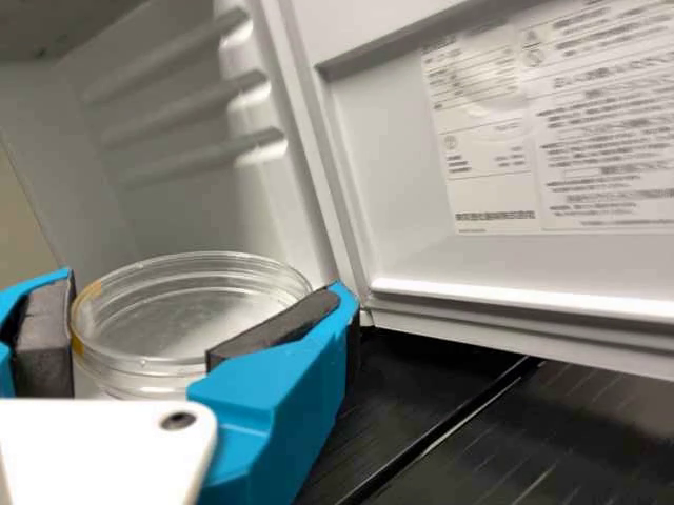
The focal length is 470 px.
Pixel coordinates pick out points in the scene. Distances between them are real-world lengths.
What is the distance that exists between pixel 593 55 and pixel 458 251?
0.486 feet

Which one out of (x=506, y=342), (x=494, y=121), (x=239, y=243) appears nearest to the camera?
(x=494, y=121)

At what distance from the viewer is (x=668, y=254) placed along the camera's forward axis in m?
0.24

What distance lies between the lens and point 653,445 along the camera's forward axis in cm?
27.0

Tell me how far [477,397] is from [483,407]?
0.01 m

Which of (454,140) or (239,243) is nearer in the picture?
(454,140)

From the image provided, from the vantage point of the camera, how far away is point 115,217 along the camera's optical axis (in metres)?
0.57

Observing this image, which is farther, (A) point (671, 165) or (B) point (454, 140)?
(B) point (454, 140)

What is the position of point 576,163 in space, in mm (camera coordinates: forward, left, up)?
(251, -128, 45)

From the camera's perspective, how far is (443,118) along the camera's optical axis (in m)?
0.30

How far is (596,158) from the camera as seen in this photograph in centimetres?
24.3

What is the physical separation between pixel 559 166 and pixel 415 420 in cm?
21.0

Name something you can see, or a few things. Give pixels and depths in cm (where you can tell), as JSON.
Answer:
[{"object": "incubator", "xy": [169, 126]}, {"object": "open door", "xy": [473, 262], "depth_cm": 32.9}, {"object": "petri dish", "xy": [173, 311]}]

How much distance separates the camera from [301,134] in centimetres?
39.7

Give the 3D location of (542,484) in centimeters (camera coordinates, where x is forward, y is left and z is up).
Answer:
(26.8, -11.8, -13.3)

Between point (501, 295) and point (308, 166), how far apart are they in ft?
0.63

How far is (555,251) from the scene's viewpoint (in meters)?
0.28

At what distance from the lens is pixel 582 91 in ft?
0.77
